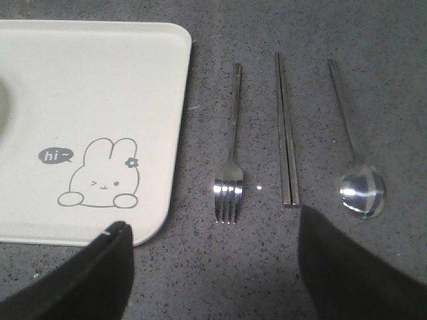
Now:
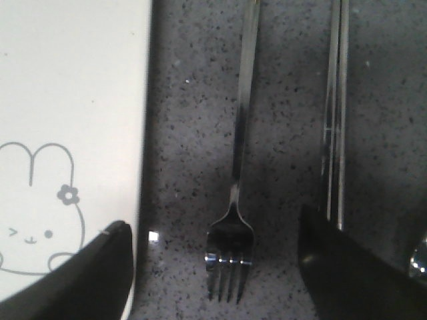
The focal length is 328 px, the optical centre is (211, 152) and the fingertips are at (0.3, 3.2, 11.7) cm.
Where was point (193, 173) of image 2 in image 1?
[206, 152]
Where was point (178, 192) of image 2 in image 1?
[197, 162]
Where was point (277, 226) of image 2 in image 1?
[257, 178]
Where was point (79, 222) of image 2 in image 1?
[136, 176]
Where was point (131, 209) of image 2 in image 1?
[169, 168]
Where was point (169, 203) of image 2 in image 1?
[191, 167]
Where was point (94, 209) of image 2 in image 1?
[146, 169]
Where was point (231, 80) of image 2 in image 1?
[227, 110]
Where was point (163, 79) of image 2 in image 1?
[190, 110]
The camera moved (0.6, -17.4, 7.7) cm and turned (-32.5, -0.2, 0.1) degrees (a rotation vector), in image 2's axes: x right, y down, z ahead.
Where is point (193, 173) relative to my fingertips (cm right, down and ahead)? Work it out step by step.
Match in image 1: (206, 152)
Lens distortion: small
With the camera's turn undone = (206, 152) rotated by (32.5, 0.2, -0.1) degrees = (206, -57)
Disparity in y = -57 - 173 = -230 px
Pixels from centre = -57 - 152 = -209 px
Depth = (focal length * move down - pixels from centre * move ahead) / disparity = (328 * (-17.4) - (-209) * 7.7) / (-230) = (-5707.2 - (-1609.3)) / (-230) = -4097.9 / (-230) = 17.8 cm
Right of the camera = (x - centre x) * depth / focal length = (193 - 211) * 17.8 / 328 = -1.0 cm
Down from the camera = (y - centre y) * depth / focal length = (173 - 152) * 17.8 / 328 = 1.1 cm
Offset = (right, down, depth) - fingertips = (-1.0, 1.1, 17.8) - (0.3, 3.2, 11.7) = (-1.3, -2.1, 6.1) cm
If I closed now, would that point be between the fingertips? no
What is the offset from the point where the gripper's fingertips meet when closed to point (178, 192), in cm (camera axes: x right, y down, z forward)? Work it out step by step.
Match in image 1: (197, 162)
Lens distortion: small
With the camera's turn undone = (197, 162) rotated by (32.5, 0.2, -0.1) degrees = (196, -43)
Disparity in y = -43 - 192 = -235 px
Pixels from centre = -43 - 152 = -195 px
Depth = (focal length * move down - pixels from centre * move ahead) / disparity = (328 * (-17.4) - (-195) * 7.7) / (-235) = (-5707.2 - (-1501.5)) / (-235) = -4205.7 / (-235) = 17.9 cm
Right of the camera = (x - centre x) * depth / focal length = (178 - 211) * 17.9 / 328 = -1.8 cm
Down from the camera = (y - centre y) * depth / focal length = (192 - 152) * 17.9 / 328 = 2.2 cm
Offset = (right, down, depth) - fingertips = (-1.8, 2.2, 17.9) - (0.3, 3.2, 11.7) = (-2.1, -1.0, 6.2) cm
If I closed now, would that point be between the fingertips? no
